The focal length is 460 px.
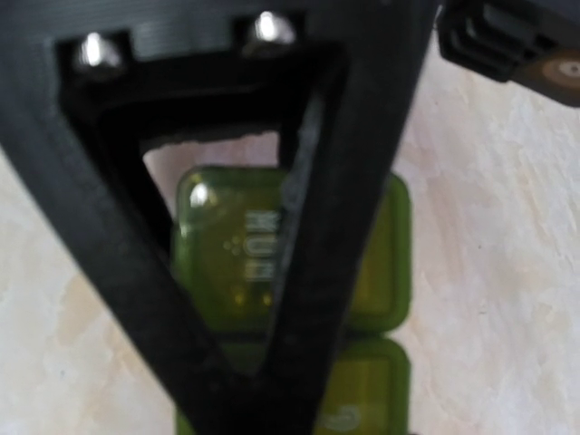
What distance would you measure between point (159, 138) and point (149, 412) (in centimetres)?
10.3

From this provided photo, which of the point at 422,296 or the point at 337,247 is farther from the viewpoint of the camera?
the point at 422,296

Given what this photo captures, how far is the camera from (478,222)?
25.0 cm

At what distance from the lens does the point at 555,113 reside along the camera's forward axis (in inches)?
12.97

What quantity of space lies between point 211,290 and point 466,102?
256 mm

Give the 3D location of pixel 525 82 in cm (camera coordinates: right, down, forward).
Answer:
(6.5, -3.7, 11.5)

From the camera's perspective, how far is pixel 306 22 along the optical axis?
0.167 feet

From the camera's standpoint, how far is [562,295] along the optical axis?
0.865ft

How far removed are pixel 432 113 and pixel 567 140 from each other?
0.483ft

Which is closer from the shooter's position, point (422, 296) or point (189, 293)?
point (189, 293)

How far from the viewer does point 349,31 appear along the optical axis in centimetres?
5.1

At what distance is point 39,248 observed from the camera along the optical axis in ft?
0.507

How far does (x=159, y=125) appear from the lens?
3.81 inches

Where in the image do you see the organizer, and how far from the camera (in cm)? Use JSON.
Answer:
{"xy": [372, 273], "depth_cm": 8.2}

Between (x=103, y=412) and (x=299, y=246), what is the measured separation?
0.410 ft

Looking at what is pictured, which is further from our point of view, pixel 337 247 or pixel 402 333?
pixel 402 333

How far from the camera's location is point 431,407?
0.655ft

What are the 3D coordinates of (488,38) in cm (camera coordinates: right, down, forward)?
(4.8, -4.3, 10.0)
